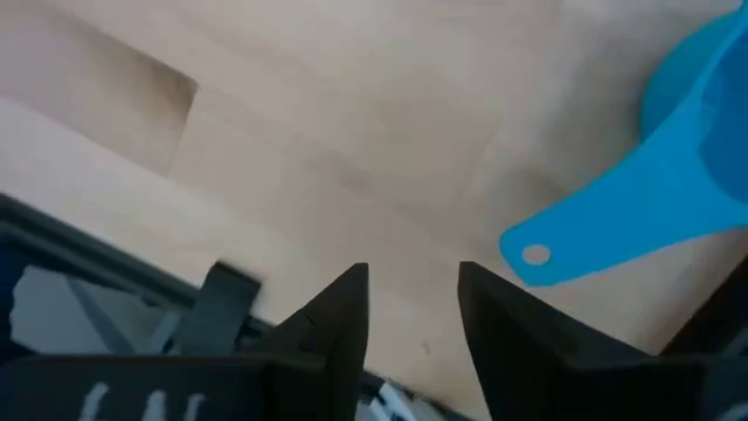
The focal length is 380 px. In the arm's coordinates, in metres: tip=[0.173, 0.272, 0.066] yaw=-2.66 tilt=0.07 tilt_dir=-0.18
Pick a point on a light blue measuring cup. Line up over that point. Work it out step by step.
Light blue measuring cup: at (669, 198)
Going straight down, the gripper lands at: (406, 209)
Offset right in the picture ≈ 0.084 m
Offset up in the picture ≈ 0.017 m
Picture right, in the arm's axes = (cos(yaw), sin(yaw)) = (cos(-2.66), sin(-2.66)) = (-0.886, -0.463)
Picture up, in the arm's axes = (-sin(yaw), cos(yaw)) = (0.463, -0.886)
Move = offset right × picture right + offset up × picture up = 0.084 × (-0.886, -0.463) + 0.017 × (0.463, -0.886) = (-0.067, -0.054) m
New position = tip + move = (0.173, 0.272) + (-0.067, -0.054) = (0.106, 0.218) m
Distance to move = √((-0.067)² + (-0.054)²) = 0.086 m
Lined up before moving (within 0.02 m)? 0.086 ≥ 0.02, so no
